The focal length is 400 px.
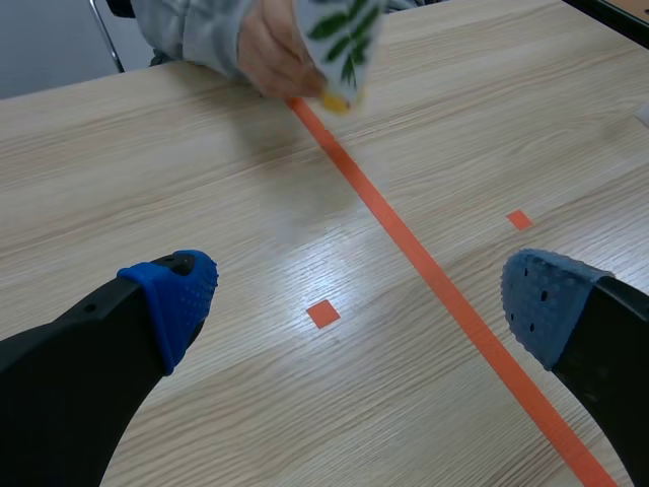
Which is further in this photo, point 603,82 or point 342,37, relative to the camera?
point 603,82

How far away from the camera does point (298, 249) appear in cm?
35.3

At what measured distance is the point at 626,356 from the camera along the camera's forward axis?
3.00 inches

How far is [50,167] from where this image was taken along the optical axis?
1.291 feet

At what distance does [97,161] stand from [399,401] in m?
0.366

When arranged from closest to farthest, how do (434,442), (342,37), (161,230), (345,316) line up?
(342,37) < (434,442) < (345,316) < (161,230)

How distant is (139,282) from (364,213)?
1.000ft

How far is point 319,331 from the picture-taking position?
1.019 feet

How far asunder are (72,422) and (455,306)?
29.9cm

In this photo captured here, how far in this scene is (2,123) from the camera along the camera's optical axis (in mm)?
426

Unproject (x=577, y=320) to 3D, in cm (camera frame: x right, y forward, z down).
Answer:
(5.4, 8.6, 1.5)

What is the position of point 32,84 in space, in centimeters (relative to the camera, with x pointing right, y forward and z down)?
(-61.4, 82.0, -34.7)

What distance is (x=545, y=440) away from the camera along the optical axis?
273 millimetres

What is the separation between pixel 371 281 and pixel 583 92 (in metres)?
0.408

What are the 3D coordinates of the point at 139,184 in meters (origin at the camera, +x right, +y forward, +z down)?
(-0.184, 0.387, -0.066)

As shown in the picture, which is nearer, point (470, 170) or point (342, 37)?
point (342, 37)

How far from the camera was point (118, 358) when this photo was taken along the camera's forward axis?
8.0 centimetres

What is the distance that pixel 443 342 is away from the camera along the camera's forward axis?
1.016 feet

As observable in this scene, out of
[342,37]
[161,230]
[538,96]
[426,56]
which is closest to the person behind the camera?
[342,37]

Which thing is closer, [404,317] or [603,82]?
[404,317]

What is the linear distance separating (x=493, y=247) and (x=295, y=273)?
0.182 m

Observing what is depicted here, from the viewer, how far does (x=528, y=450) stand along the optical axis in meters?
0.269

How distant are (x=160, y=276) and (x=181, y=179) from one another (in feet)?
1.084
